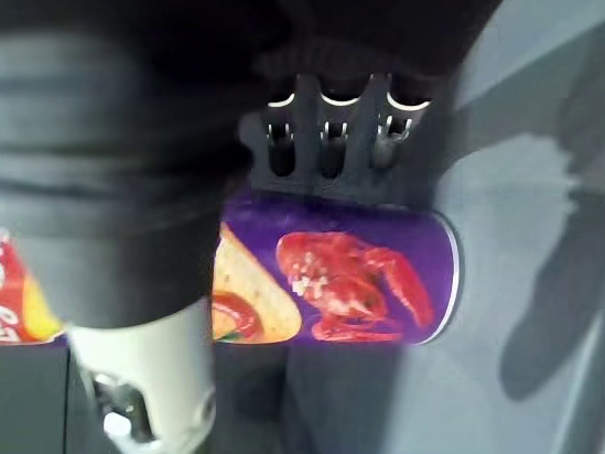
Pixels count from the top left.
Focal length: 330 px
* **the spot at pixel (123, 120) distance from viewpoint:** 4.1 cm
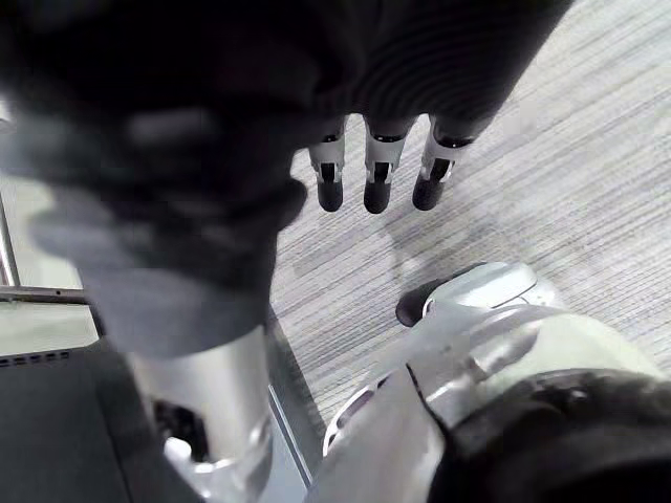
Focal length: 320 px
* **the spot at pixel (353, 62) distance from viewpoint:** 6.7 cm
